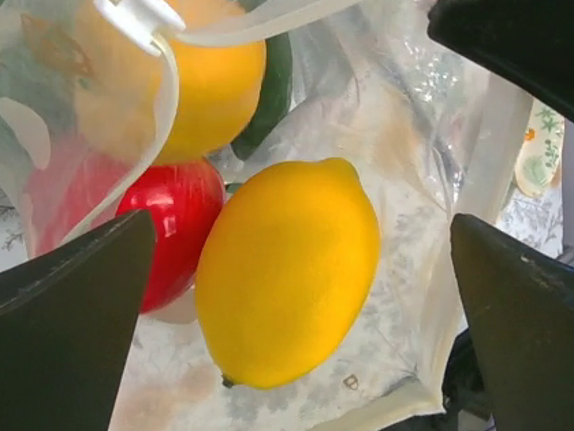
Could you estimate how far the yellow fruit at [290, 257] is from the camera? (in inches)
6.9
